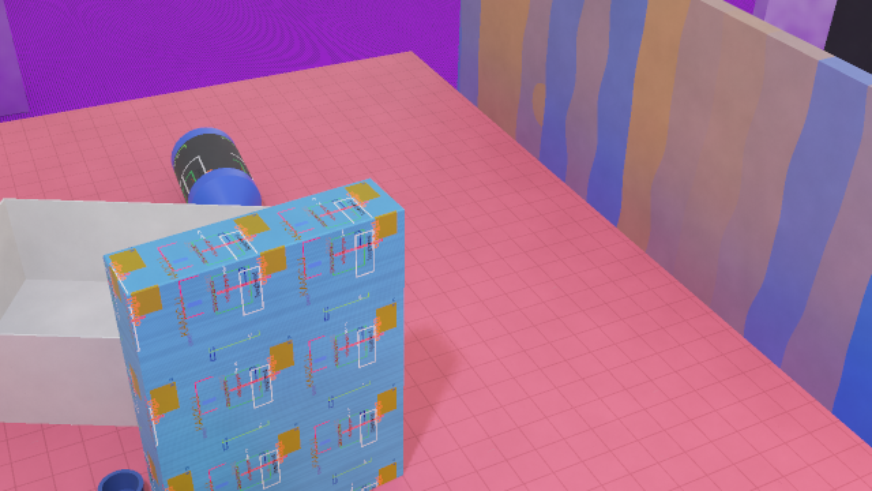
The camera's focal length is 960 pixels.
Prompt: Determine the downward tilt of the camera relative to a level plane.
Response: 34 deg.

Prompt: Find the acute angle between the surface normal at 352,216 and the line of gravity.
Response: 1 deg.

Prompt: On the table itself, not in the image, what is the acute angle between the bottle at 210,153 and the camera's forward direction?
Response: 24 deg.

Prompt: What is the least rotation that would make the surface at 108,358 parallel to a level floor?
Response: 90 deg.

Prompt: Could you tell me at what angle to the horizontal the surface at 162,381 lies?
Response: 90 deg.

